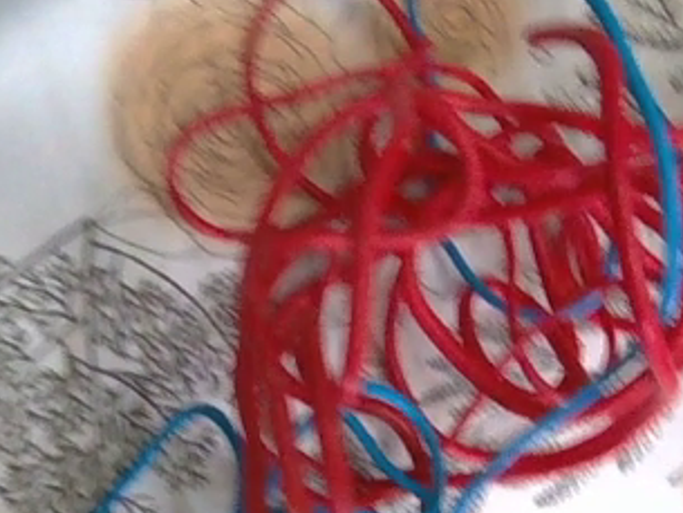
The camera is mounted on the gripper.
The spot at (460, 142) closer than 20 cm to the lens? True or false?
True
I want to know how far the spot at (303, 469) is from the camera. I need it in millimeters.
Maybe 122 mm.
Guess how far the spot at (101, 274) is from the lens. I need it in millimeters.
About 129 mm.
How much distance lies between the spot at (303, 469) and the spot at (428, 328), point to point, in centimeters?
About 3.2 cm apart.
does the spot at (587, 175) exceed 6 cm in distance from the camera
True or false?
True
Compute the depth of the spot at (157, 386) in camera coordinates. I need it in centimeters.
13.1 cm or so.
